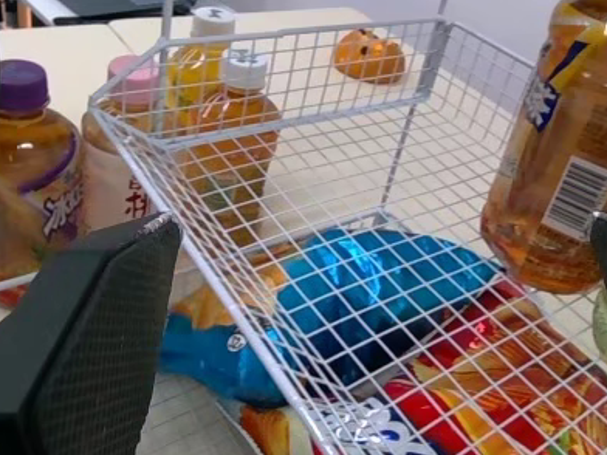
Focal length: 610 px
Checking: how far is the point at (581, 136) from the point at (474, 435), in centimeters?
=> 14.0cm
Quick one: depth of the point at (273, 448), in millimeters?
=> 287mm
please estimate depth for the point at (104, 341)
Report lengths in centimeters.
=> 7.3cm
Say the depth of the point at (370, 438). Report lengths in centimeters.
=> 25.9cm
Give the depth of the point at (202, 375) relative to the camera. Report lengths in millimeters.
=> 308mm
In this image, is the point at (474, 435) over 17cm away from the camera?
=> yes
